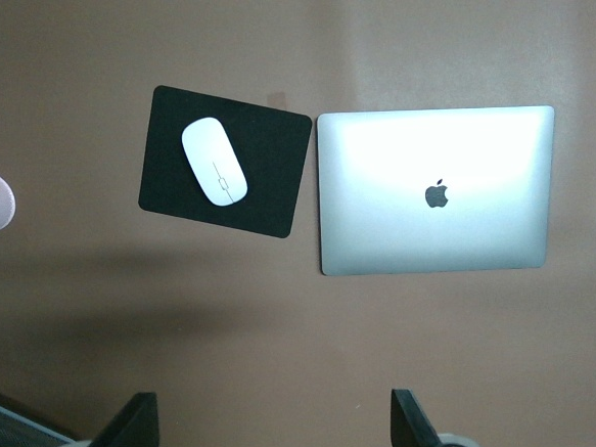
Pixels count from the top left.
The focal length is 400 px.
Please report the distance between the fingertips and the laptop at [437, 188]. Around 425 mm, I'd say.
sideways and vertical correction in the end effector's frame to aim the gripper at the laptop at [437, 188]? The gripper should go 187 mm right and 111 mm up.
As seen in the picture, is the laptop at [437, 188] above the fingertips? Yes.
